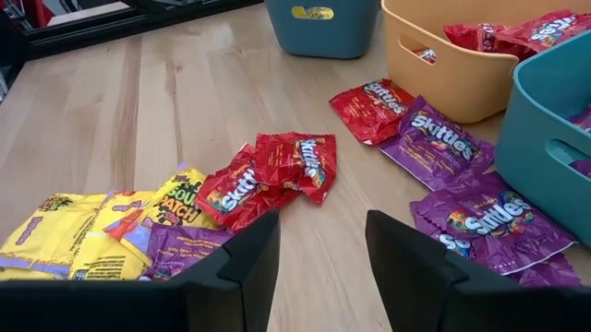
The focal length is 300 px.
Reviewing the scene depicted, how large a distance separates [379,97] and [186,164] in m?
0.20

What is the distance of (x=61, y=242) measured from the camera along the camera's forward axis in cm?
22.1

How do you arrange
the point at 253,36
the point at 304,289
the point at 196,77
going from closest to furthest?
the point at 304,289 < the point at 196,77 < the point at 253,36

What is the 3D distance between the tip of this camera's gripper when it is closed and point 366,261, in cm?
10.9

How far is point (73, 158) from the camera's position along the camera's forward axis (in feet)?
1.01

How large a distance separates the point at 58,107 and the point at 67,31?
0.19 metres

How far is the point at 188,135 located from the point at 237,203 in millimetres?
124

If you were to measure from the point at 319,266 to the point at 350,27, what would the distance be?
248 millimetres

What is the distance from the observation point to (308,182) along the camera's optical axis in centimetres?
23.7

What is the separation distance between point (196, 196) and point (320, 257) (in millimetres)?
103

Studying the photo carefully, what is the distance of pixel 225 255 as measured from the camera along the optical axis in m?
0.07

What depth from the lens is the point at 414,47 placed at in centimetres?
26.5

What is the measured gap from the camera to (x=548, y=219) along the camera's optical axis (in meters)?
0.20

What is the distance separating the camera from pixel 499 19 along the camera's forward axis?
358 millimetres

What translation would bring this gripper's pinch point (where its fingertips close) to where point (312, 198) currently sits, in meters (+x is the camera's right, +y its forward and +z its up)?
(0.001, 0.124, -0.005)

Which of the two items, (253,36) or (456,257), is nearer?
(456,257)

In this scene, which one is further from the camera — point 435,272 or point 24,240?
point 24,240

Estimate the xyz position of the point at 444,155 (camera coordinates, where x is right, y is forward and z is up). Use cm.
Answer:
(11.8, 24.1, 1.0)

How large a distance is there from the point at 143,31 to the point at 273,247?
54.0 centimetres

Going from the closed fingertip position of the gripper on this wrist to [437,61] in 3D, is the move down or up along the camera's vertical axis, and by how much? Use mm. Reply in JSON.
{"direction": "up", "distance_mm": 104}

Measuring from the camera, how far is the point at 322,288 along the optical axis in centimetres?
19.4

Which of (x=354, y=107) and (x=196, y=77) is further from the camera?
(x=196, y=77)

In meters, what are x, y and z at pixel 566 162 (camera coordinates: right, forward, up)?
(0.156, 0.173, 0.003)

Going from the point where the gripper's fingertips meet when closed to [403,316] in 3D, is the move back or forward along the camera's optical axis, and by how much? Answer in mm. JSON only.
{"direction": "back", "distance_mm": 30}

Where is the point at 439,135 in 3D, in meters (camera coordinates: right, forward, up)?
(0.118, 0.252, 0.028)

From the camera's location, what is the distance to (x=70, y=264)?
0.21 metres

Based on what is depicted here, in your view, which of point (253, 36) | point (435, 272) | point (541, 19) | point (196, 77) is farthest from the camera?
point (253, 36)
